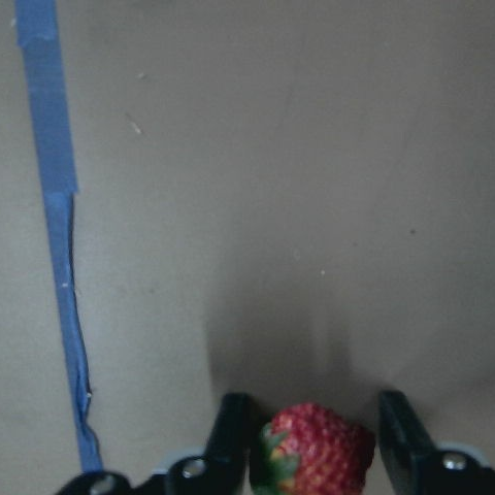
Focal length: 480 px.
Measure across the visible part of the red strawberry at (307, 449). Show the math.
Real span ≈ 3.7 cm
Edges: (253, 449), (373, 449)
Apparent span = 373 - 253 = 120 px
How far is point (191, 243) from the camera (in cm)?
13.8
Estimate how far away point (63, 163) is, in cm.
13.2
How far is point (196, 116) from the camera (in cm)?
13.0
